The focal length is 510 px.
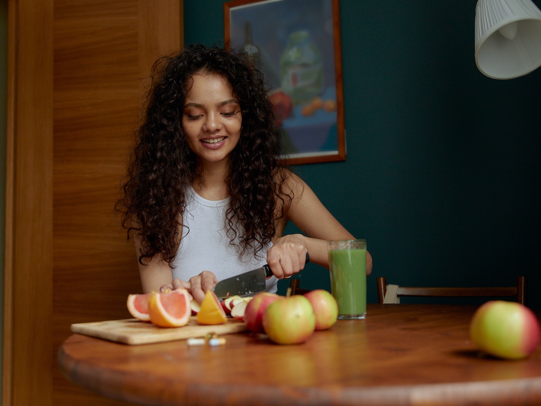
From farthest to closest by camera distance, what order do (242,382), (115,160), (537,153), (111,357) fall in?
(115,160) > (537,153) > (111,357) > (242,382)

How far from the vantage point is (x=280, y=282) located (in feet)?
8.48

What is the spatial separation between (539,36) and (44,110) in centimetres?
227

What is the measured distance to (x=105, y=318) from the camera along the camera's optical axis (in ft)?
7.91

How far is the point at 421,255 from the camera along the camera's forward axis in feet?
7.50

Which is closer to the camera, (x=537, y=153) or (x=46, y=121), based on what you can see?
(x=537, y=153)

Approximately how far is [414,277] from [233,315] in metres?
1.44

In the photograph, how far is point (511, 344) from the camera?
64cm

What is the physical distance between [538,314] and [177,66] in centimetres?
134

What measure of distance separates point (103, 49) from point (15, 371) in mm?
1686

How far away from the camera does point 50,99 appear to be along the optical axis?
2.63 meters

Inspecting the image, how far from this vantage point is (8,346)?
260cm

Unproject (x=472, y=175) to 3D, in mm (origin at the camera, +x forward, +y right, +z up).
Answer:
(2213, 870, 119)

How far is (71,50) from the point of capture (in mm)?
2620

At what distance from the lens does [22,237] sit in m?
2.62

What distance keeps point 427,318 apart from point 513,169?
4.27 feet

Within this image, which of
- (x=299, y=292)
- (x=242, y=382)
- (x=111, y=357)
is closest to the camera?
(x=242, y=382)

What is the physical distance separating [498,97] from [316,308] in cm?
167

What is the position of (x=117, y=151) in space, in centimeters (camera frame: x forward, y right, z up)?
(251, -75, 25)

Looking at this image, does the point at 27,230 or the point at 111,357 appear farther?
the point at 27,230

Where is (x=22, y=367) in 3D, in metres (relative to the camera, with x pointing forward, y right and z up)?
(2.56, -1.25, -0.83)

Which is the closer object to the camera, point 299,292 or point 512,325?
point 512,325

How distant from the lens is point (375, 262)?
93.3 inches
